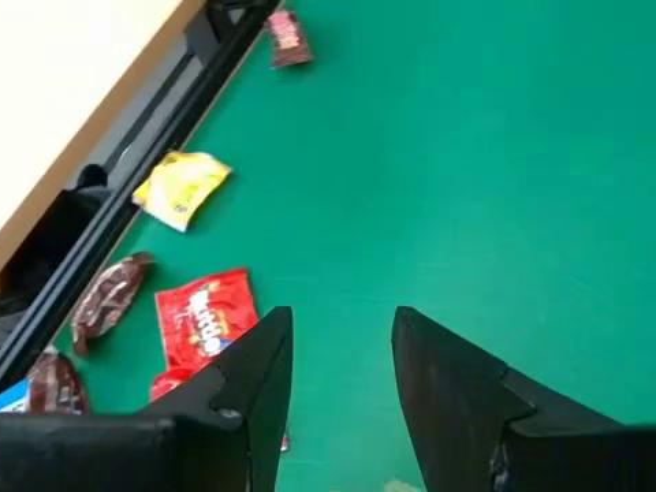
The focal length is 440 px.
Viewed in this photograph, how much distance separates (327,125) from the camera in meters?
0.392

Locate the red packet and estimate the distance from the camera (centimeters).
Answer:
[207, 317], 30.7 centimeters

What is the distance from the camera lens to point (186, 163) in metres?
0.388

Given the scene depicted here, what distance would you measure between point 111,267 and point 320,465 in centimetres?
21.1

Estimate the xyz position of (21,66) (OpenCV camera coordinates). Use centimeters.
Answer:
(-41.8, -24.5, 56.5)

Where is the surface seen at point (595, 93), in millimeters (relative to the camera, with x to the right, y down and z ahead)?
(197, -113, 345)

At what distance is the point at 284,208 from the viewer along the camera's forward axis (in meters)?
0.354

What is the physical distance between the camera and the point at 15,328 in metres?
0.334

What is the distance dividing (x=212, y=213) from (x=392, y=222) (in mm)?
151

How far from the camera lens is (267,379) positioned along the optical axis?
69mm

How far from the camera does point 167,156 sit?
1.336 ft

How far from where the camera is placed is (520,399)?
63mm

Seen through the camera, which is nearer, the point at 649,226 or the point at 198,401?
the point at 198,401

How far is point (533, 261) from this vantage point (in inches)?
11.28

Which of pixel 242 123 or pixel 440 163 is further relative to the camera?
pixel 242 123

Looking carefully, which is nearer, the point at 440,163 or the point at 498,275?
the point at 498,275

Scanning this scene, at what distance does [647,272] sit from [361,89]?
259mm

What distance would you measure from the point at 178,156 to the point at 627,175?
13.81 inches
